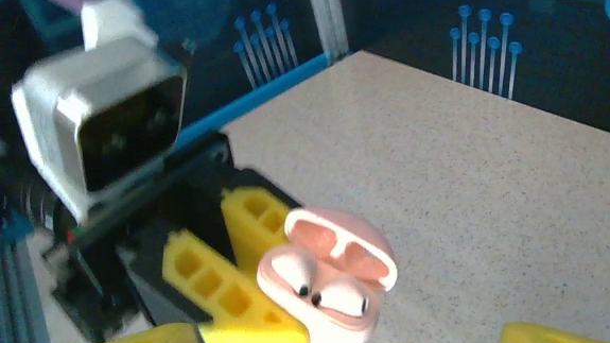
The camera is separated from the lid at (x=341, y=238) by 15 cm.
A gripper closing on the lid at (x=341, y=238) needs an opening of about 2 cm.
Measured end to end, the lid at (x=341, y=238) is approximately 4 cm.
